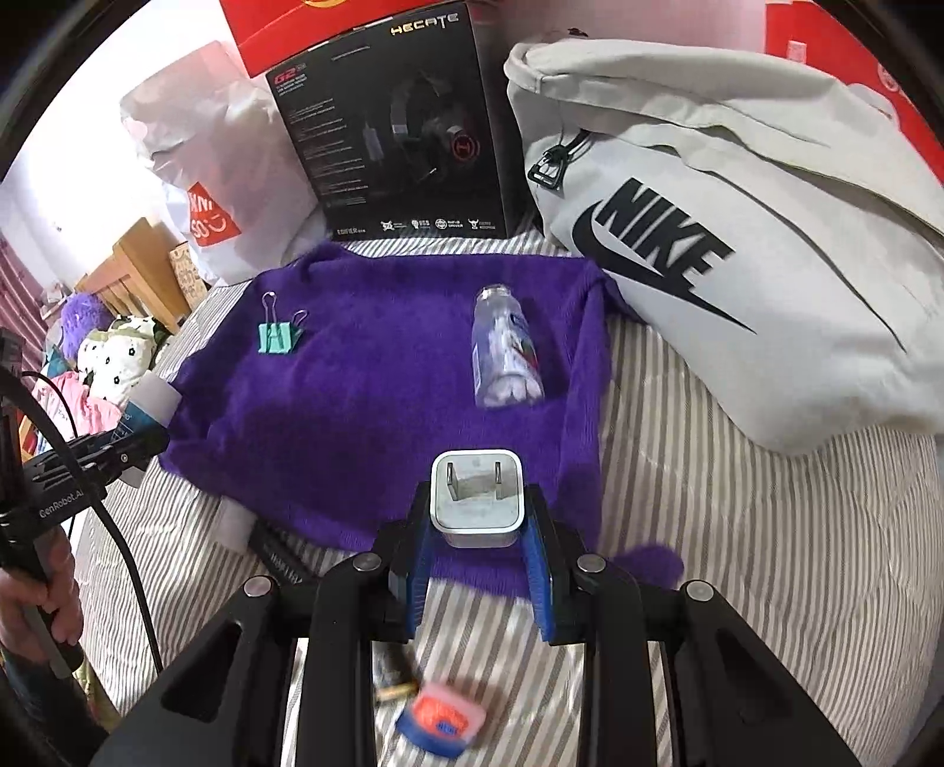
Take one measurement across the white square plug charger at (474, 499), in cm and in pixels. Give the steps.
True span ≈ 2.8 cm
Endpoints: (430, 499), (524, 499)
Span in pixels = 524 - 430 = 94 px
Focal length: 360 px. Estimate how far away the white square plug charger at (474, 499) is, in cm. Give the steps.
Depth = focal length * true span / span in pixels = 360 * 2.8 / 94 = 10.7 cm
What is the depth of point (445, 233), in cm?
33.7
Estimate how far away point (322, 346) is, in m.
0.274
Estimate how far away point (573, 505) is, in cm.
14.8
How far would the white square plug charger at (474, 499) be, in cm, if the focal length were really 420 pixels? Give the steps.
Depth = focal length * true span / span in pixels = 420 * 2.8 / 94 = 12.5 cm
